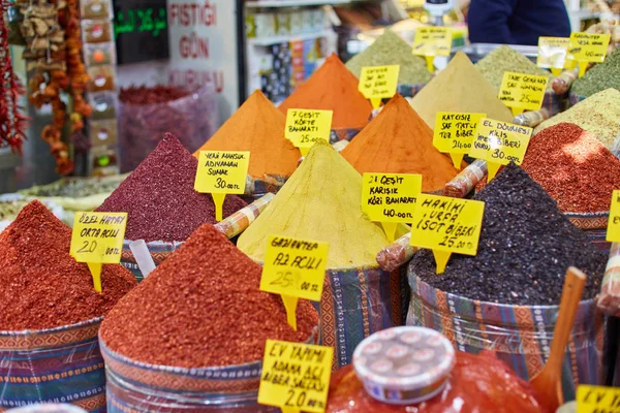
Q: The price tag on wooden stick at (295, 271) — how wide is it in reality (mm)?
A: Roughly 101 mm.
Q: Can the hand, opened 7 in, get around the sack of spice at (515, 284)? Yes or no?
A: No.
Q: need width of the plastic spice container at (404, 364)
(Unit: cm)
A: Roughly 11.3 cm.
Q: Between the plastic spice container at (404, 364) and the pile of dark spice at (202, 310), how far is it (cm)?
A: Roughly 35.6 cm.
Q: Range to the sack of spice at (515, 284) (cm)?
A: Roughly 199.8 cm.
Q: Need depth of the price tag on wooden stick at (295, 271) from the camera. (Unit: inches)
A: Roughly 77.8 in.
